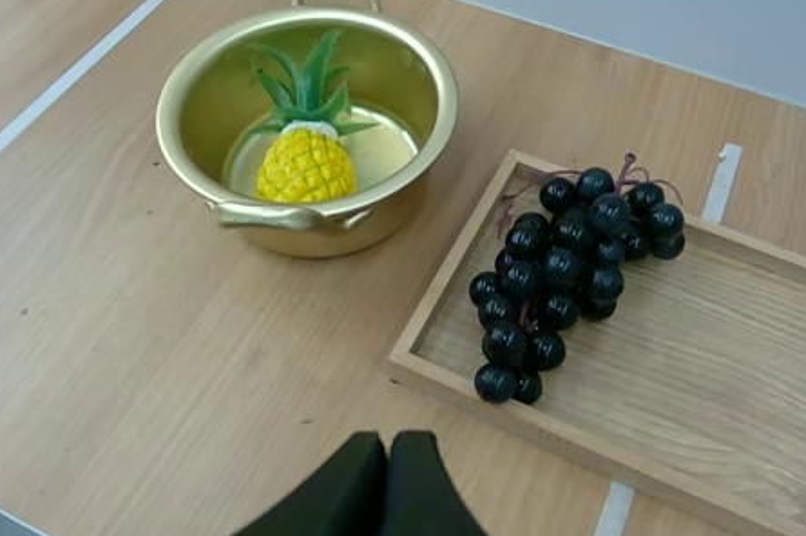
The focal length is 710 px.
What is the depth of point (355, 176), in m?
0.441
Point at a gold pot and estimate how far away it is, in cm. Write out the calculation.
Pixel: (403, 84)
Endpoints: (234, 24), (400, 223)
Size in the image = √((400 - 234)² + (223 - 24)²) = 259 px
Physical size ≈ 16.1 cm
Depth = focal length · physical size / size in the image = 710 · 16.1 / 259 = 44.1 cm
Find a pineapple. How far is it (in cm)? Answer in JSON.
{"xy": [307, 169], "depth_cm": 38.1}
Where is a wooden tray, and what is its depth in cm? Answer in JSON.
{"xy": [752, 390], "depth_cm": 37.1}
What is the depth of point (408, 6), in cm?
55.0
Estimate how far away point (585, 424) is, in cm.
35.9
